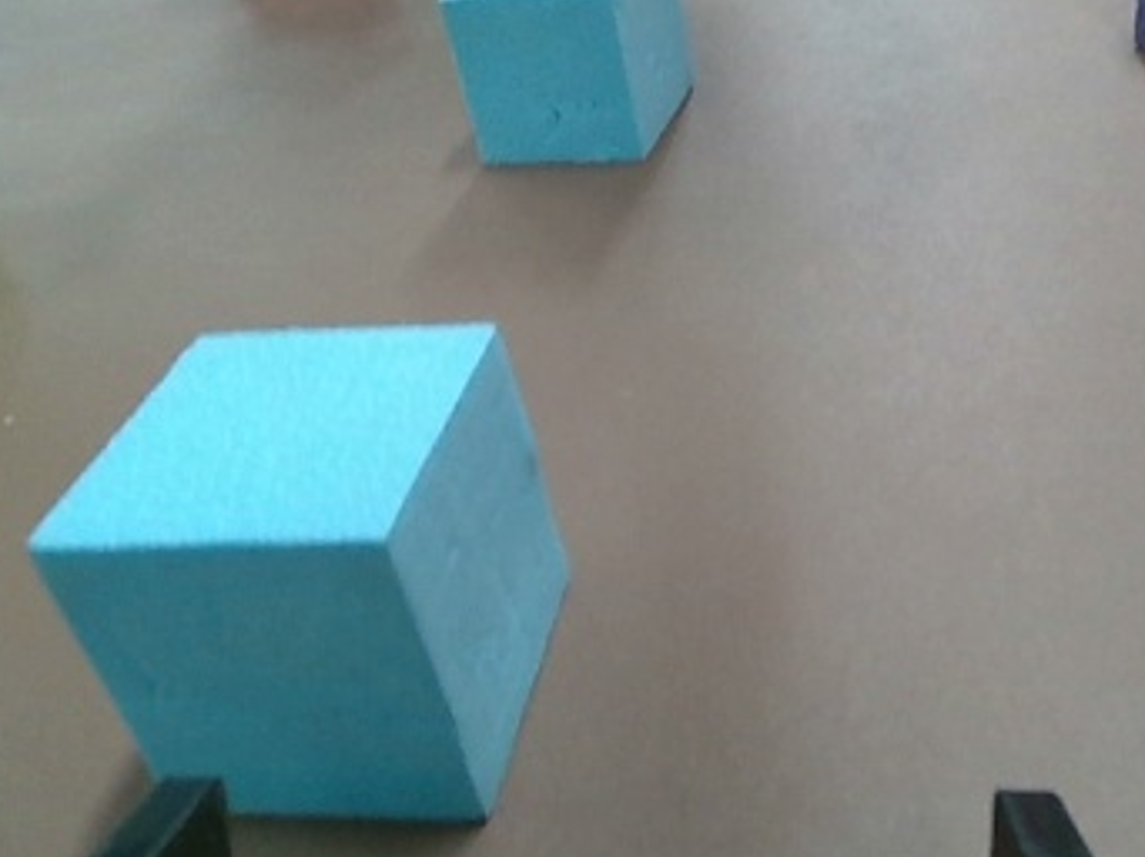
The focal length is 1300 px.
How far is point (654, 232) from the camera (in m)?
0.38
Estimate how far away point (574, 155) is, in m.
0.43
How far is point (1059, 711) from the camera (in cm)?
21.9
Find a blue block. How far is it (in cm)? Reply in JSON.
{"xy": [302, 564], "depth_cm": 18.8}
